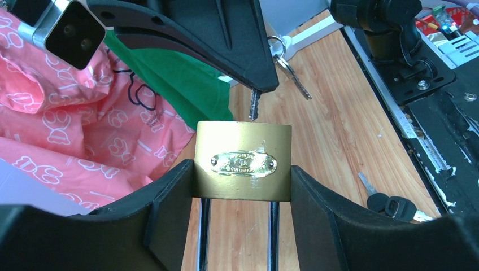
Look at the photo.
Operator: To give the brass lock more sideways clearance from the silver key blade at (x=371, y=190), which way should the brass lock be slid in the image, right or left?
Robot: left
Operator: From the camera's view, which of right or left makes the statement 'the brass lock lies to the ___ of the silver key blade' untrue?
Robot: right
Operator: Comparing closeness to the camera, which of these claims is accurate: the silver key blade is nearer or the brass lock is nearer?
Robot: the brass lock is nearer
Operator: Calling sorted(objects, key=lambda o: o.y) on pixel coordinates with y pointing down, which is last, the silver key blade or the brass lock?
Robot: the silver key blade
